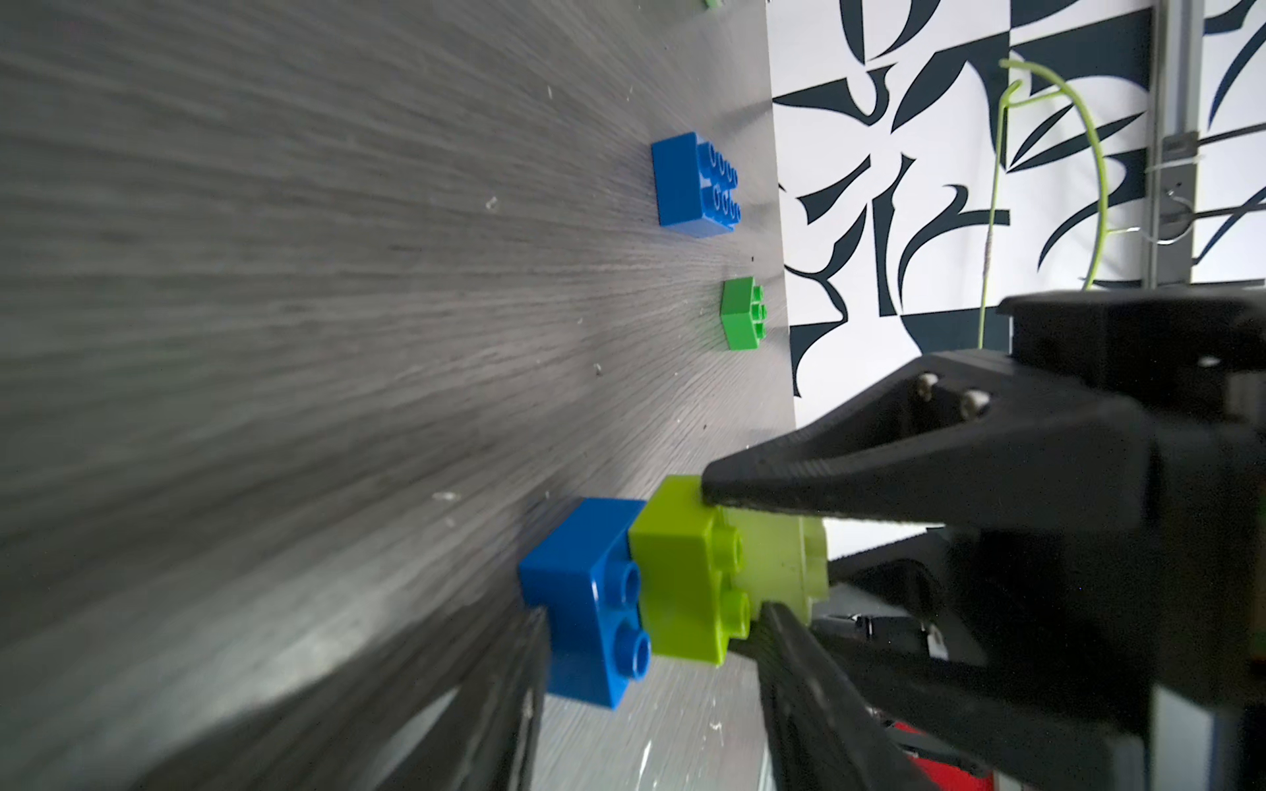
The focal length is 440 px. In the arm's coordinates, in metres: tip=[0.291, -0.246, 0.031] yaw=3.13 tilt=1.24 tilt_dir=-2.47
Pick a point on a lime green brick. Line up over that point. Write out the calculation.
Lime green brick: pixel (684, 568)
Where the gripper would land: (643, 630)
Offset right in the picture ~ 0.000 m
Offset up in the picture ~ 0.013 m
Picture right, in the arm's axes = (cos(yaw), sin(yaw)) = (cos(3.13), sin(3.13)) = (-1.000, 0.012)
Picture up, in the arm's axes = (-sin(yaw), cos(yaw)) = (-0.012, -1.000)
Move = offset right * picture right + offset up * picture up = 0.000 * (-1.000, 0.012) + 0.013 * (-0.012, -1.000) = (0.000, -0.013) m
Target = tip + move = (0.291, -0.246) + (0.000, -0.013) = (0.291, -0.259) m
Distance to move = sqrt(0.000**2 + (-0.013)**2) = 0.013 m
Lined up already (within 0.02 m)? 0.013 < 0.02, so yes
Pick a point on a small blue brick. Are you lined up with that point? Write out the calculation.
Small blue brick: pixel (583, 596)
Where the gripper would land: (643, 630)
Offset right in the picture ~ -0.016 m
Offset up in the picture ~ 0.010 m
Picture right, in the arm's axes = (cos(yaw), sin(yaw)) = (cos(3.13), sin(3.13)) = (-1.000, 0.012)
Picture up, in the arm's axes = (-sin(yaw), cos(yaw)) = (-0.012, -1.000)
Move = offset right * picture right + offset up * picture up = -0.016 * (-1.000, 0.012) + 0.010 * (-0.012, -1.000) = (0.016, -0.010) m
Target = tip + move = (0.291, -0.246) + (0.016, -0.010) = (0.307, -0.256) m
Distance to move = sqrt(0.016**2 + (-0.010)**2) = 0.019 m
Lined up (within 0.02 m)? 0.019 < 0.02, so yes
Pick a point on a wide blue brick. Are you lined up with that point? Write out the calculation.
Wide blue brick: pixel (693, 186)
Where the gripper would land: (643, 630)
Offset right in the picture ~ 0.057 m
Offset up in the picture ~ 0.132 m
Picture right, in the arm's axes = (cos(yaw), sin(yaw)) = (cos(3.13), sin(3.13)) = (-1.000, 0.012)
Picture up, in the arm's axes = (-sin(yaw), cos(yaw)) = (-0.012, -1.000)
Move = offset right * picture right + offset up * picture up = 0.057 * (-1.000, 0.012) + 0.132 * (-0.012, -1.000) = (-0.059, -0.131) m
Target = tip + move = (0.291, -0.246) + (-0.059, -0.131) = (0.232, -0.377) m
Distance to move = sqrt((-0.059)**2 + (-0.131)**2) = 0.144 m
Lined up (within 0.02 m)? 0.144 >= 0.02, so no
